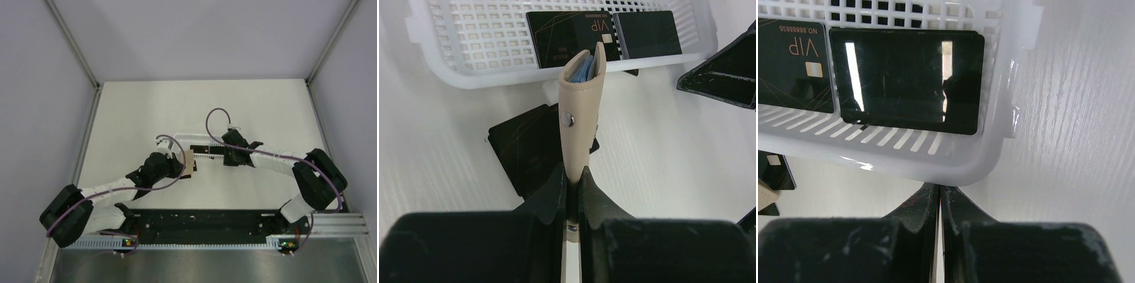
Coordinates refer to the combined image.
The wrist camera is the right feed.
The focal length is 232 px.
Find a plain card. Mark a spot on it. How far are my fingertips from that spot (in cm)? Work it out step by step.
Where the fingertips would meet: pixel (940, 174), depth ≈ 14.9 cm
Plain card: pixel (905, 77), depth ≈ 13.1 cm
Ahead = object depth - fingertip depth = 13.1 - 14.9 = -1.8 cm
Right of the fingertips ≈ -2.0 cm
Down from the fingertips ≈ -5.8 cm
Straight-line distance = sqrt(ahead^2 + right^2 + down^2) = sqrt((-1.8)^2 + (-2.0)^2 + (-5.8)^2) = 6.4 cm
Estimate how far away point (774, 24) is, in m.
0.14
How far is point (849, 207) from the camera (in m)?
0.19
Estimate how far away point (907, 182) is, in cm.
16.5
